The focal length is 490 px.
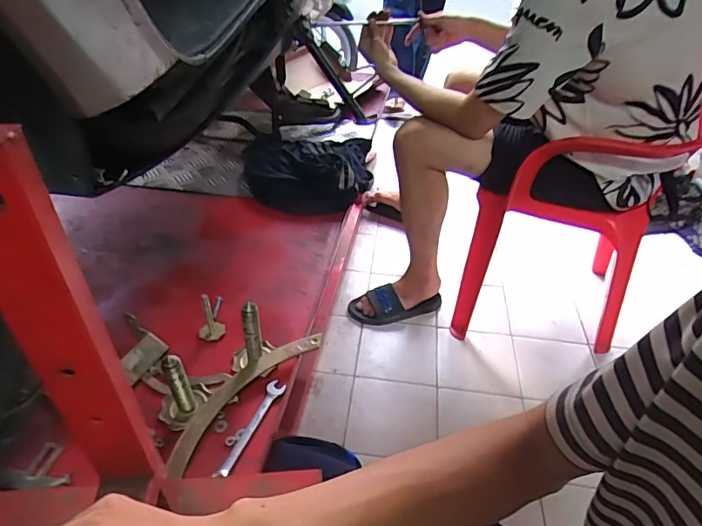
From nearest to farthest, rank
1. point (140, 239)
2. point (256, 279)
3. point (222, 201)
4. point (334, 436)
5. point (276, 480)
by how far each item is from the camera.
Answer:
point (276, 480)
point (256, 279)
point (140, 239)
point (222, 201)
point (334, 436)

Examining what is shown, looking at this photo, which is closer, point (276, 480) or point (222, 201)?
point (276, 480)

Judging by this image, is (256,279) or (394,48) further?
(394,48)

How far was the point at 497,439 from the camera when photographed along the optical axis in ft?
1.213

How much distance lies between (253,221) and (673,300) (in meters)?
1.655

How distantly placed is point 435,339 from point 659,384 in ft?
3.358

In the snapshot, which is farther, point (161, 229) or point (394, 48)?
point (394, 48)

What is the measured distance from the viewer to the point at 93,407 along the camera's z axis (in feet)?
1.037

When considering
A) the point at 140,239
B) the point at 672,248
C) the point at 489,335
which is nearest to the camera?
the point at 140,239

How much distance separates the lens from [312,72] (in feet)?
4.390

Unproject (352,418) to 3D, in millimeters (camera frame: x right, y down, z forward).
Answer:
(3, 350, 1093)

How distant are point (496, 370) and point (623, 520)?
914 millimetres

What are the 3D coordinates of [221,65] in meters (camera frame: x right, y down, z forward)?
(-0.163, -0.248, 0.612)

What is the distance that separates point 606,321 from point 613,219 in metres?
0.303

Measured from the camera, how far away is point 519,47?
82.3 centimetres

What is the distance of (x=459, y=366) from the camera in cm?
125.7

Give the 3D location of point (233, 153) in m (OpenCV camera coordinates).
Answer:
(-0.254, -0.237, 1.056)

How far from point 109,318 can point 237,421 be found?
0.856 feet

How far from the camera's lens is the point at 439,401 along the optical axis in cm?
115.6

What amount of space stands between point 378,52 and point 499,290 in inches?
31.79

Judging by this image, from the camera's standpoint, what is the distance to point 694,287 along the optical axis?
1.778 m

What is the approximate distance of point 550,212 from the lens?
1.122 metres

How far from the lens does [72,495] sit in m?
0.436
